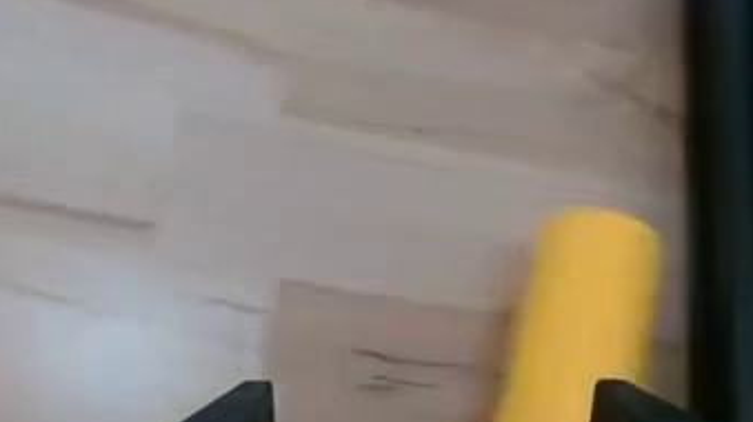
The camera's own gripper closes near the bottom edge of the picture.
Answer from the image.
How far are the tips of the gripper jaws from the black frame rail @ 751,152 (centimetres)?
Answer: Something like 13 centimetres.
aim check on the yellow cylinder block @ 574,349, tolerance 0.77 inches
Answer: nope
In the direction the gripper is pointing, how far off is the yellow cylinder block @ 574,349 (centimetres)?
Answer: Estimated 4 centimetres.
